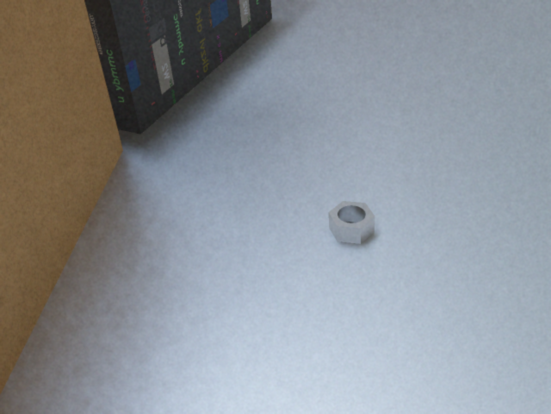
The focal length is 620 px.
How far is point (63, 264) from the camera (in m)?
0.195
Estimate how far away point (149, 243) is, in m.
0.202
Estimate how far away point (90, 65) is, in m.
0.217
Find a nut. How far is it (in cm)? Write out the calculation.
Position in the image: (351, 215)
Edges: (329, 220), (374, 224)
Span in pixels = sqrt((374 - 329)^2 + (224 - 220)^2) = 45 px
Actual span: about 1.4 cm
Distance from the camera = focal length * actual span / span in pixels = 620 * 1.4 / 45 = 19.3 cm
